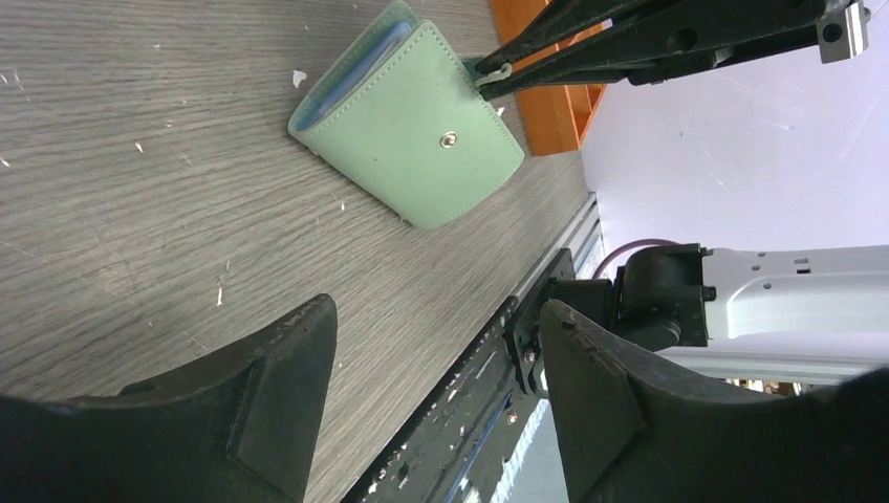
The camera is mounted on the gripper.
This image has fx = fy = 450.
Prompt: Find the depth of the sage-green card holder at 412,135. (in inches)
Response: 8.2

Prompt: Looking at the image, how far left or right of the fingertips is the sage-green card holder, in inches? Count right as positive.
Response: -0.5

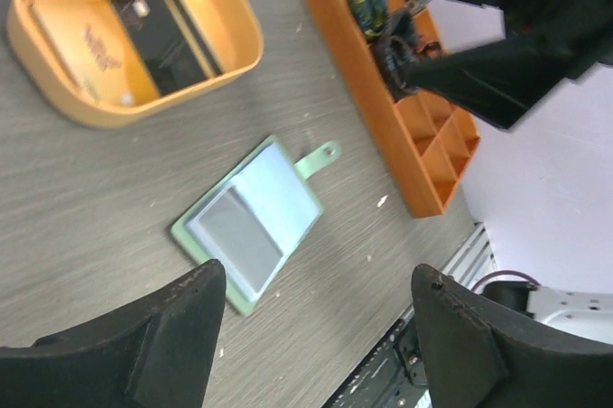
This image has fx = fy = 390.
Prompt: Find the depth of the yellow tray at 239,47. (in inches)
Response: 14.7

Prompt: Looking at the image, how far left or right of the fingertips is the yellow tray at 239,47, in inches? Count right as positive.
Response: -3.1

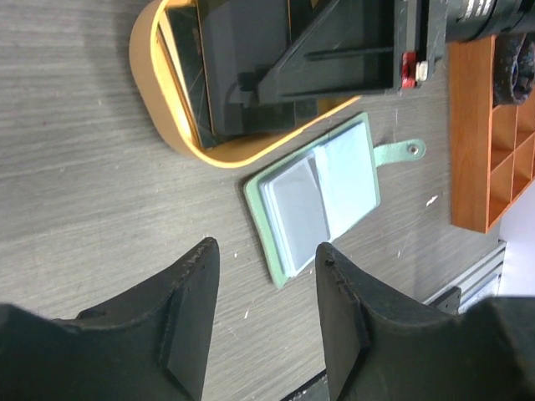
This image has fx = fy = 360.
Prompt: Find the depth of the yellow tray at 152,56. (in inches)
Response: 7.1

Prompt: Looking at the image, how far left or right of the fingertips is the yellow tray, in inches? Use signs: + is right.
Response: -2.2

